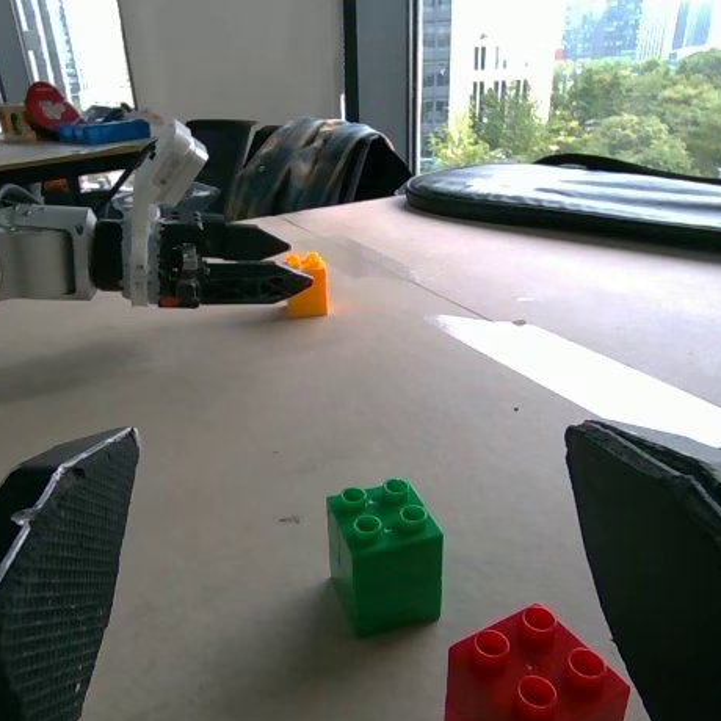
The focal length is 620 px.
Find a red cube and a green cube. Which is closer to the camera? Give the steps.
Red cube: at (527, 690), depth ≈ 14.4 cm
Green cube: at (384, 539), depth ≈ 19.8 cm
Comparison: 14.4 < 19.8
Closer: red cube
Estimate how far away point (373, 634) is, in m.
0.209
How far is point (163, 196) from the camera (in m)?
0.393
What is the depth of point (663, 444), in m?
0.081
